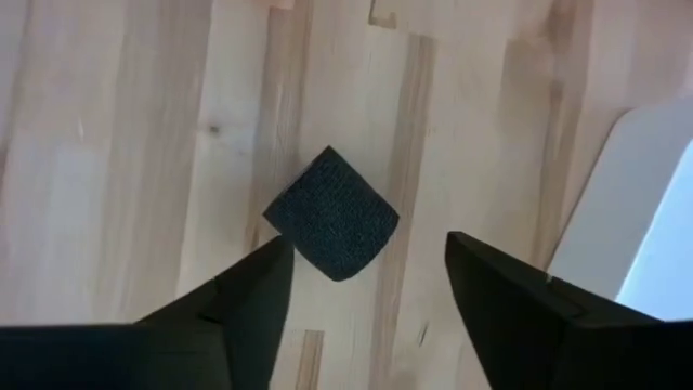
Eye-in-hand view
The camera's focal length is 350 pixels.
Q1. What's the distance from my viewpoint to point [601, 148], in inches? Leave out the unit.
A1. 9.1

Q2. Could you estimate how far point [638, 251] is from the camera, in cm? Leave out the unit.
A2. 16.6

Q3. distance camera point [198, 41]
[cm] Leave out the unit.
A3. 20.0

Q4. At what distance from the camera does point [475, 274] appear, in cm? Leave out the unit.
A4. 8.8

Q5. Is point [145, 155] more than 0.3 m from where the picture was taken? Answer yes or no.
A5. No.

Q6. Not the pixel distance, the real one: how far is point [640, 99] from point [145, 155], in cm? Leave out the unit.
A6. 31.6

